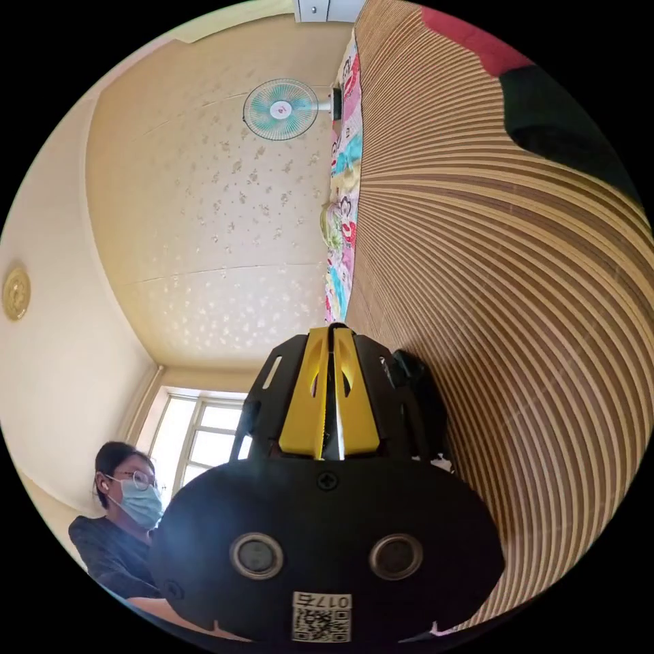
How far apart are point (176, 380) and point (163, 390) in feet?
0.945

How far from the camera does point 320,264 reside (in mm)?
1619

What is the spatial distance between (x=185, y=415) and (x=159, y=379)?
71.3cm

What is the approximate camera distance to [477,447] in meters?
0.174

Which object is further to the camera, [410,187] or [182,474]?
[182,474]

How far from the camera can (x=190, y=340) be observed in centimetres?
208.4

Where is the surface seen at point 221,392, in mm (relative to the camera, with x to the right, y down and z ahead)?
(-1445, 764, 2320)

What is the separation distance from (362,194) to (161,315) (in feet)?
8.022

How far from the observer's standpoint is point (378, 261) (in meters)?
0.522

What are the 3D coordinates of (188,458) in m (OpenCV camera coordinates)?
(-1.792, 1.580, 1.769)

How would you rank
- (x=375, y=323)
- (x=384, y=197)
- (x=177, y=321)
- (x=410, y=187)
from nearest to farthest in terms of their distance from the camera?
(x=410, y=187) → (x=384, y=197) → (x=375, y=323) → (x=177, y=321)

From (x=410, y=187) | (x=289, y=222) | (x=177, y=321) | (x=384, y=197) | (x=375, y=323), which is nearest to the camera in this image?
(x=410, y=187)

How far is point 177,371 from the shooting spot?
7.972 feet

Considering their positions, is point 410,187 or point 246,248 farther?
point 246,248

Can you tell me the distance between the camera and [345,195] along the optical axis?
0.802 meters

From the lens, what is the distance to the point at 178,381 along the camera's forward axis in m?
2.338

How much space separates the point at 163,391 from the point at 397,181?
136.70 inches

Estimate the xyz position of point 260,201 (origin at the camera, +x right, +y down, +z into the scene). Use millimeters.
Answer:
(-512, -1027, 1206)

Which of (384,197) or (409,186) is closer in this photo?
(409,186)

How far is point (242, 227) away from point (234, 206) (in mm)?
186

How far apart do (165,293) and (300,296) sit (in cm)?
150.8

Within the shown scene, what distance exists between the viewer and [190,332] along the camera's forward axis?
199.5 centimetres

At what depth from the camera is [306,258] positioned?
1570mm
